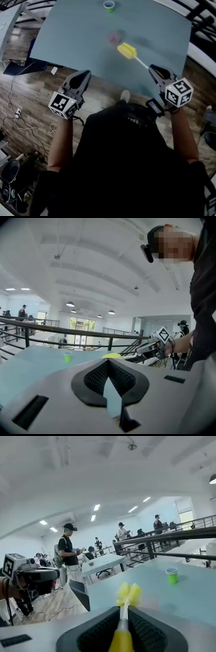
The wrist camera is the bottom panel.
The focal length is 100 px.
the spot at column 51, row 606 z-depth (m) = 2.30
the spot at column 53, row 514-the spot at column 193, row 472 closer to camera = spot at column 53, row 514
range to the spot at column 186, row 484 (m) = 3.50
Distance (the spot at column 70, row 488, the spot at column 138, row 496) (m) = 1.97
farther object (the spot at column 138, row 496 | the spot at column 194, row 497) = spot at column 194, row 497
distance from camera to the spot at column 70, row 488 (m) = 2.49
